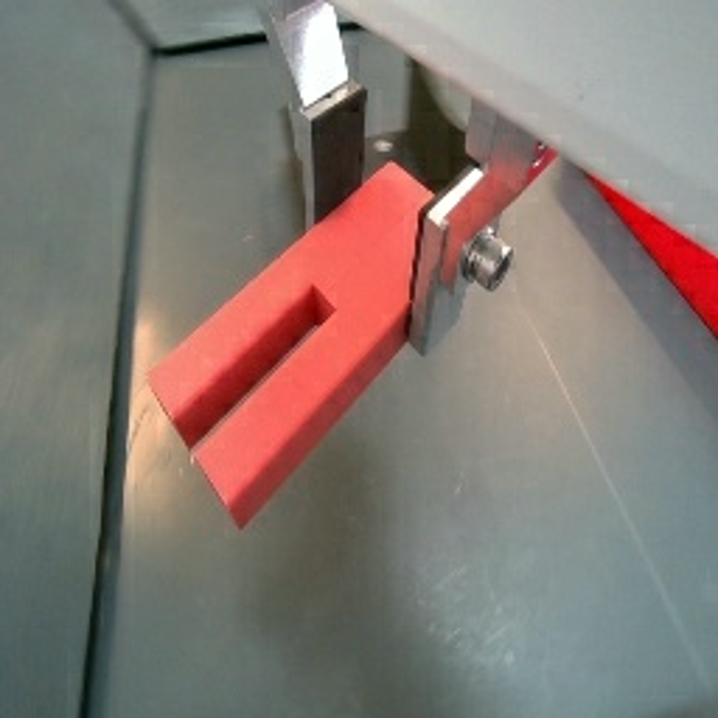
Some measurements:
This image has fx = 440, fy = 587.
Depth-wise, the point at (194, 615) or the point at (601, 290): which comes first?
the point at (194, 615)

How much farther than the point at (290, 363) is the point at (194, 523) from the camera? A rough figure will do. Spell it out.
ninety-one millimetres

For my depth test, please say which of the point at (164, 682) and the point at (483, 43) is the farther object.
the point at (164, 682)

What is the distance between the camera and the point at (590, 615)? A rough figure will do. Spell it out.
one hundred ninety-two millimetres

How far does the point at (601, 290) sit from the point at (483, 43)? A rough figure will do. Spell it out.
two hundred fifty-nine millimetres

